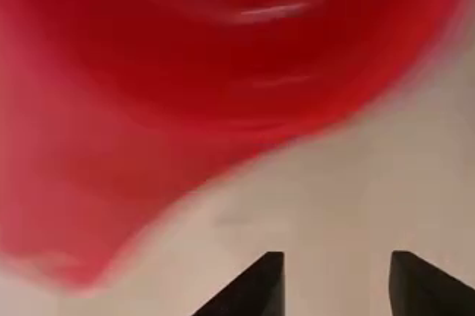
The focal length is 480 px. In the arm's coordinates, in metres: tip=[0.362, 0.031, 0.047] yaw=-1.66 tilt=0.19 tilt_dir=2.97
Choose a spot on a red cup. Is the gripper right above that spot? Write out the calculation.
Red cup: at (198, 40)
Going straight down, the gripper lands at: (338, 171)
Error right in the image ≈ -0.040 m
Error up in the image ≈ 0.042 m
Image right, in the arm's axes = (cos(yaw), sin(yaw)) = (cos(-1.66), sin(-1.66)) = (-0.089, -0.996)
Image up, in the arm's axes = (-sin(yaw), cos(yaw)) = (0.996, -0.089)
Move = error right * image right + error up * image up = -0.040 * (-0.089, -0.996) + 0.042 * (0.996, -0.089) = (0.045, 0.036) m
Target = tip + move = (0.362, 0.031) + (0.045, 0.036) = (0.407, 0.067) m
Length of the move = sqrt(0.045^2 + 0.036^2) = 0.058 m
Lined up (within 0.02 m)? 0.058 >= 0.02, so no
